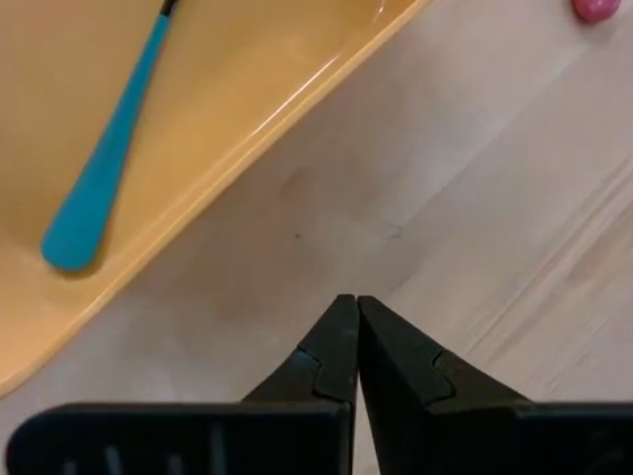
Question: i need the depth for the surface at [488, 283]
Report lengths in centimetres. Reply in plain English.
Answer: Looks like 17.5 cm.

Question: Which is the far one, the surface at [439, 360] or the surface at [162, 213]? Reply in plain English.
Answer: It's the surface at [162, 213].

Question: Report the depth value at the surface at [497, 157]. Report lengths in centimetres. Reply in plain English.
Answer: Maybe 17.5 cm.

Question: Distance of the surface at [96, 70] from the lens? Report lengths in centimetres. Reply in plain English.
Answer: Somewhere near 15.4 cm.

